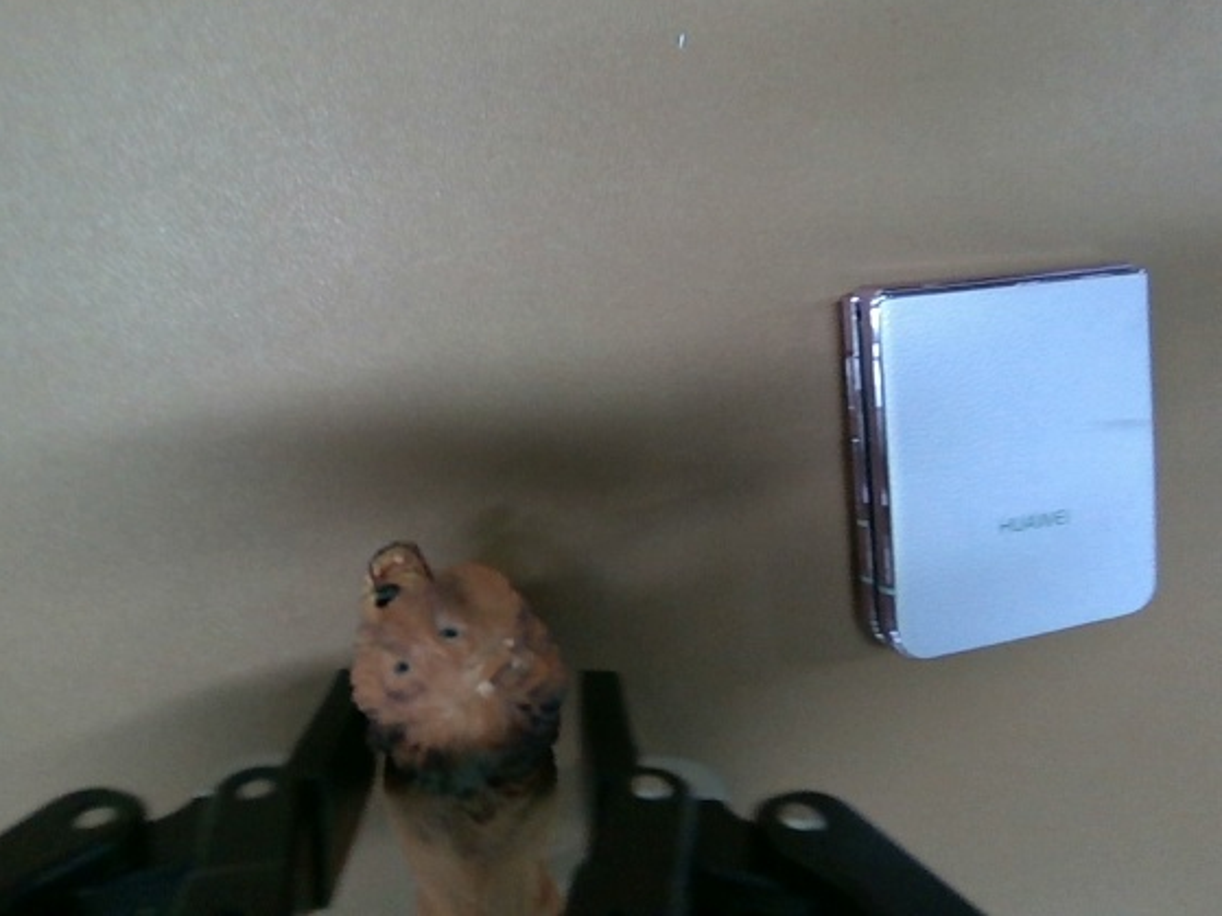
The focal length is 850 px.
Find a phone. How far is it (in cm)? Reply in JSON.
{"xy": [1004, 462], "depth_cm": 19.7}
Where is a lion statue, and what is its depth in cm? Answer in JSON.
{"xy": [464, 711], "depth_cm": 12.7}
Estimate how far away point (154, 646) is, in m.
0.177
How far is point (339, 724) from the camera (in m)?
0.139
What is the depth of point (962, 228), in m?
0.202
